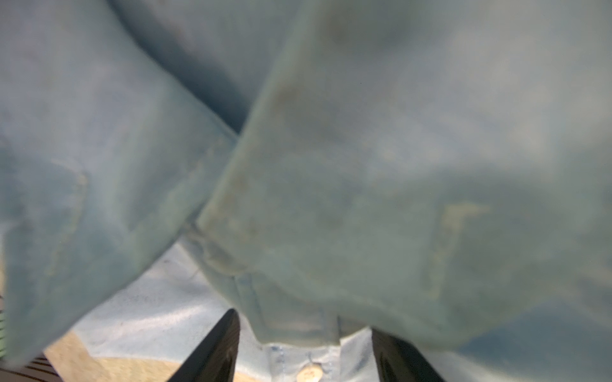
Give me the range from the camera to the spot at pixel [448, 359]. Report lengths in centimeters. 9.5 centimeters
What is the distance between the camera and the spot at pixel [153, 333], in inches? 5.0 inches
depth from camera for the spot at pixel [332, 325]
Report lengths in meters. 0.094 meters
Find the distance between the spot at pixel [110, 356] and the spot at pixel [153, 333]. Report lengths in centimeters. 5.9 centimeters
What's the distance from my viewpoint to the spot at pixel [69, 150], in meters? 0.078 meters
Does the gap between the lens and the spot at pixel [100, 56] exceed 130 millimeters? no
